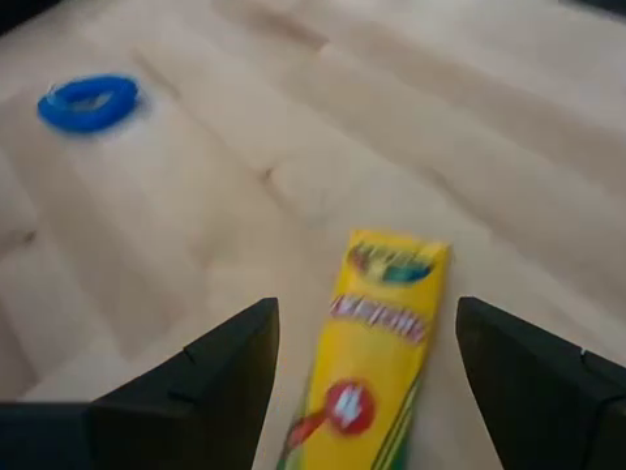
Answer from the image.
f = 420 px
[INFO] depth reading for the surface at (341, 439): 11.3 cm
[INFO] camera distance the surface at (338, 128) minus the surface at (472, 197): 3.6 cm
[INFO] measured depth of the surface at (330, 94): 21.8 cm
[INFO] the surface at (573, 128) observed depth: 17.5 cm
